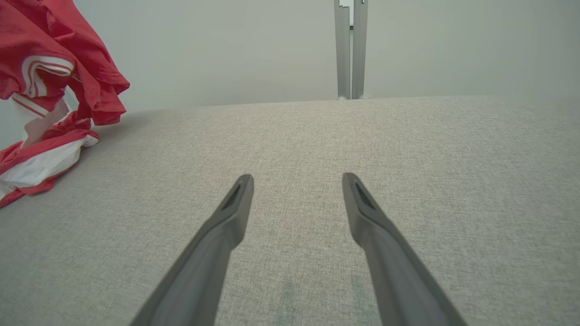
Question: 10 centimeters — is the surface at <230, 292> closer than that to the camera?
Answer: No.

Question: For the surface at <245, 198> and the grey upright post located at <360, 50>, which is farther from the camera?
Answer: I'd go with the grey upright post located at <360, 50>.

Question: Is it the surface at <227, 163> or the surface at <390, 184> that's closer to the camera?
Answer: The surface at <390, 184> is closest.

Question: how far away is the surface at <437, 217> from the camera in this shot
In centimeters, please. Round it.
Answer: The camera is 17 centimeters from the surface at <437, 217>.

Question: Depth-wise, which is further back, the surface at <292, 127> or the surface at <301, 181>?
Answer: The surface at <292, 127>.

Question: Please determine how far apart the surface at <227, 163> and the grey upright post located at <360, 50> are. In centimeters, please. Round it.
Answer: I get 49 centimeters.

